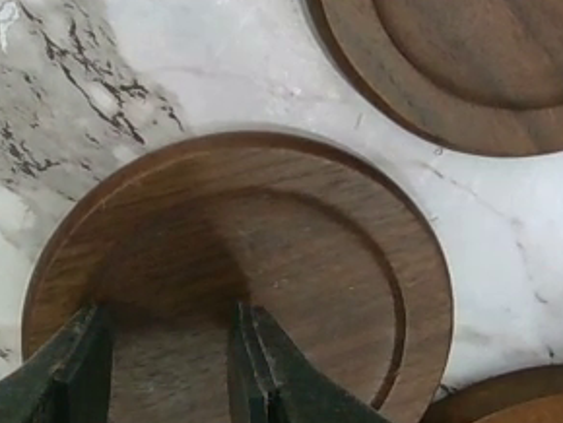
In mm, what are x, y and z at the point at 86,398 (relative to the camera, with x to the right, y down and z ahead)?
(-30, 29, 116)

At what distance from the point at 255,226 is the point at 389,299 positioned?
0.109 ft

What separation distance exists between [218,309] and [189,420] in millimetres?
27

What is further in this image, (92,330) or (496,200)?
(496,200)

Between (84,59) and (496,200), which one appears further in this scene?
(496,200)

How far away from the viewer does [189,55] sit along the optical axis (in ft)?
0.47

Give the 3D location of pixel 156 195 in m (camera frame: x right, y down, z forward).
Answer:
(-0.024, -0.003, 0.143)

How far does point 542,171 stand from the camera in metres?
0.17

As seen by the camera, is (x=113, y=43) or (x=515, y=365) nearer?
(x=113, y=43)

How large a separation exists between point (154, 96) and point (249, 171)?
2.3 centimetres

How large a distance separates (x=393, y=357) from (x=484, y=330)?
2.4cm

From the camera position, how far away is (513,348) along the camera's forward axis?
0.588ft

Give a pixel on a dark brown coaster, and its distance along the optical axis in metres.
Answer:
(340,262), 0.155 metres

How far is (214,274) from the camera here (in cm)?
15.1

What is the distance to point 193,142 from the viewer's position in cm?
14.5

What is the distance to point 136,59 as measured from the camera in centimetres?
14.0

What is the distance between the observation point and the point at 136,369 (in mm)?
155

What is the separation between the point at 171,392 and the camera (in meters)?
0.16
